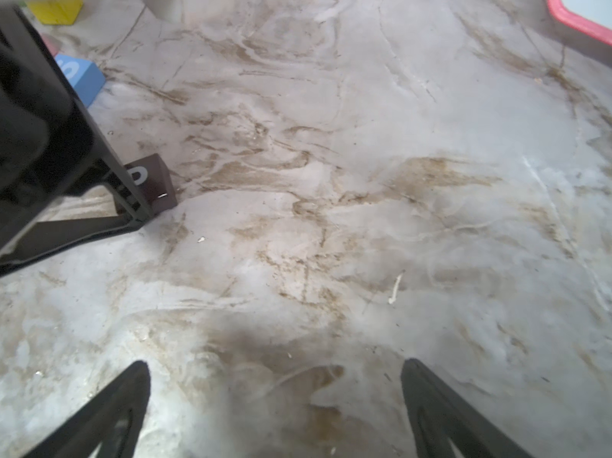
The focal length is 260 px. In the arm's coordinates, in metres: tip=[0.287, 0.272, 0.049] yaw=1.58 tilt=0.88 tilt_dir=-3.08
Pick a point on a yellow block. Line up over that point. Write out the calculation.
Yellow block: pixel (48, 15)
Spot straight below the gripper: (281, 368)
Error right in the image: about -0.195 m
Error up in the image: about 0.244 m
Image right, in the arm's axes = (cos(yaw), sin(yaw)) = (cos(1.58), sin(1.58)) = (-0.009, 1.000)
Image up, in the arm's axes = (-sin(yaw), cos(yaw)) = (-1.000, -0.009)
Move = error right * image right + error up * image up = -0.195 * (-0.009, 1.000) + 0.244 * (-1.000, -0.009) = (-0.242, -0.197) m
New position = tip + move = (0.287, 0.272) + (-0.242, -0.197) = (0.045, 0.075) m
Distance to move = sqrt((-0.242)^2 + (-0.197)^2) = 0.312 m
Already lined up (within 0.02 m)? 0.312 >= 0.02, so no
